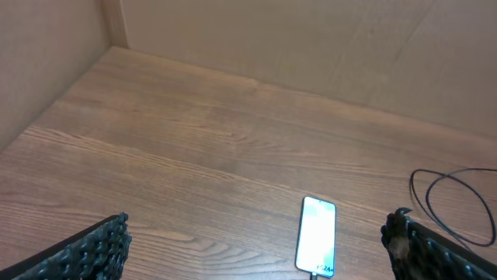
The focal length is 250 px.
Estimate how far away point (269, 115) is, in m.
0.74
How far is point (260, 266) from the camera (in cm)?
47.7
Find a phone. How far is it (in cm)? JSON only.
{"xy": [314, 260], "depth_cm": 49.7}
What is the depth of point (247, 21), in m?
0.70
